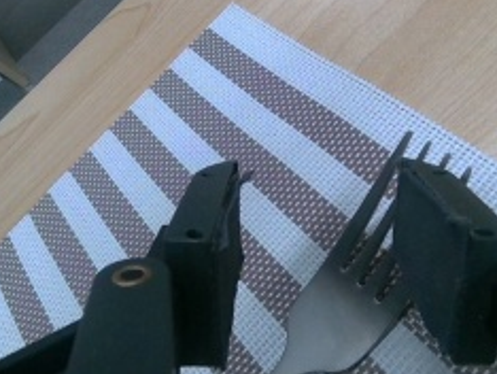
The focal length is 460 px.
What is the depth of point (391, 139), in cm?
13.6
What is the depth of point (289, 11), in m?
0.173
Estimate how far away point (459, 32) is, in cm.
14.3
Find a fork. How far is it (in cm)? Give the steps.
Location: (349, 307)
Endpoints: (313, 277), (390, 327)
Size in the image = sqrt((390 - 313)**2 + (327 - 277)**2) = 92 px
Physical size ~ 2.3 cm
Distance = focal length * physical size / size in the image = 460 * 2.3 / 92 = 11.5 cm
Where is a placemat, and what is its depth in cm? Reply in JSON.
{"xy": [251, 103], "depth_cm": 16.1}
